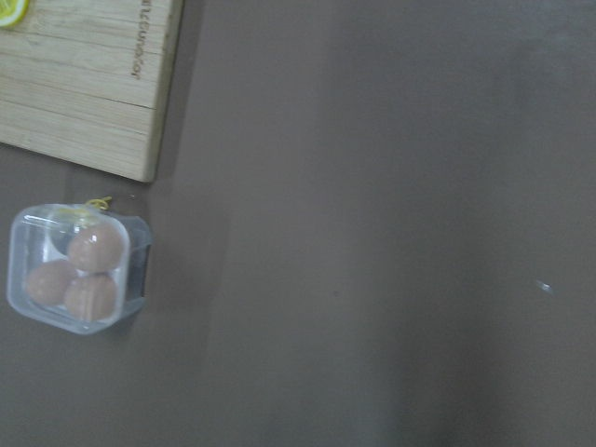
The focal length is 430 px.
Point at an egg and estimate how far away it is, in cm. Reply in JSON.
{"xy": [89, 300], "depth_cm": 36.1}
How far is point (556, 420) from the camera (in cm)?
29.2
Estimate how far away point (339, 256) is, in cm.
33.6
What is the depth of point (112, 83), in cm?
37.6
